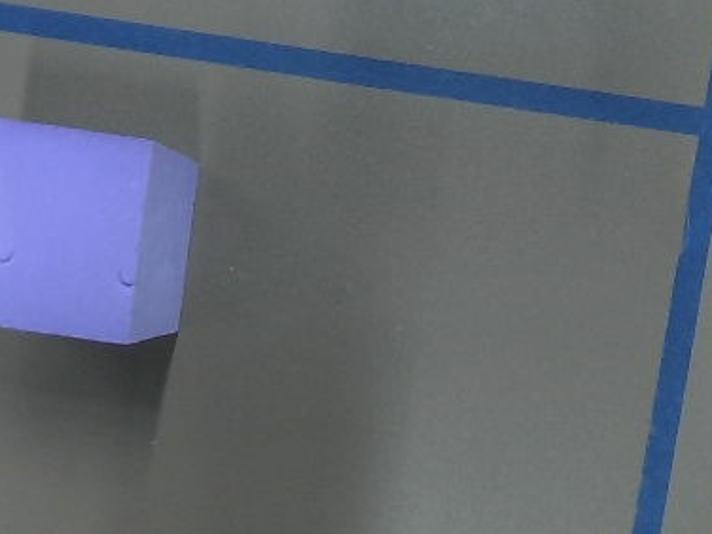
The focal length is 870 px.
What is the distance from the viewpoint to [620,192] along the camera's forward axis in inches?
12.11

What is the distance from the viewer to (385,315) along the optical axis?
1.019 feet

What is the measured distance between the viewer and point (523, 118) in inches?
12.14

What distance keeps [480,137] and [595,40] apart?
5.3 centimetres

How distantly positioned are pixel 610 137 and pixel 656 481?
0.12 meters

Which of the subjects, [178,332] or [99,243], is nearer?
[99,243]

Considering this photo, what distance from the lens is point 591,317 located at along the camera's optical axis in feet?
1.01

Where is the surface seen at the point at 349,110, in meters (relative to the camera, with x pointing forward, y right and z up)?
(0.310, -0.002, 0.055)

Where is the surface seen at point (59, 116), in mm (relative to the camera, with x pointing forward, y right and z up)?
(314, -106, 54)

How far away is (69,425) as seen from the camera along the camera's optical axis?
0.31 metres

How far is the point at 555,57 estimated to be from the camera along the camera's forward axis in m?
0.31

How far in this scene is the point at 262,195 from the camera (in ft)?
1.02

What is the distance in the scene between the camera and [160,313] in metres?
0.28

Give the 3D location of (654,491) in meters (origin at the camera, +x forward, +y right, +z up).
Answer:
(0.308, 0.106, -0.080)

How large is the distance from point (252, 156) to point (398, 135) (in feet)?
0.17

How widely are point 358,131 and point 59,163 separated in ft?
0.35

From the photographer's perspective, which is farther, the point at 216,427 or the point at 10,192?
the point at 216,427

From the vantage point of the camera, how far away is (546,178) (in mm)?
308

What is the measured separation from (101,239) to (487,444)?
151 millimetres

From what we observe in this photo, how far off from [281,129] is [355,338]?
79 mm
